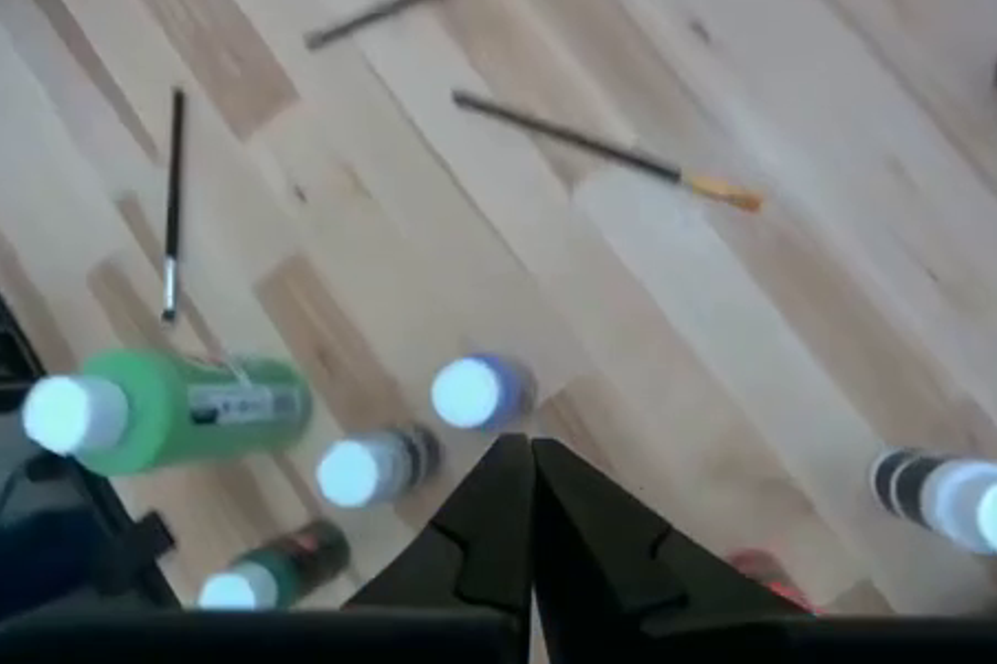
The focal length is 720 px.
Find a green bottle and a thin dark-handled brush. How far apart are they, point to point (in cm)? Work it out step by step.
Green bottle: pixel (157, 409), depth: about 27.3 cm
Thin dark-handled brush: pixel (706, 186), depth: about 36.5 cm
Difference across the image: about 26.3 cm
Depth difference = 36.5 - 27.3 = 9.2 cm
Straight-line distance = sqrt(difference across the image^2 + depth difference^2) = sqrt(26.3^2 + 9.2^2) = 27.9 cm
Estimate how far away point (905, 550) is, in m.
0.336
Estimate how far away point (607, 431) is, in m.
0.369
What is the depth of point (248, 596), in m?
0.302
